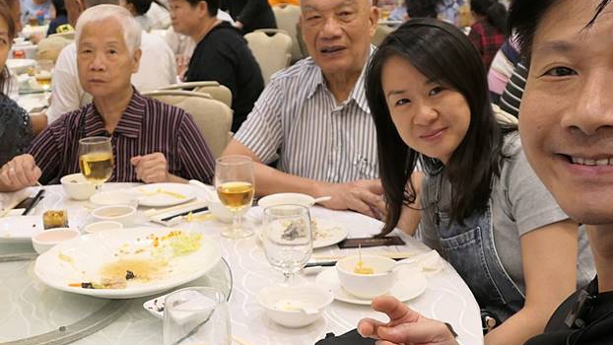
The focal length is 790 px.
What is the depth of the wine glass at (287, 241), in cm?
127.1
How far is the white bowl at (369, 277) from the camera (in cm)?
125.8
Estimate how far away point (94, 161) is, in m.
1.810
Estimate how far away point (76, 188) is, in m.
1.905
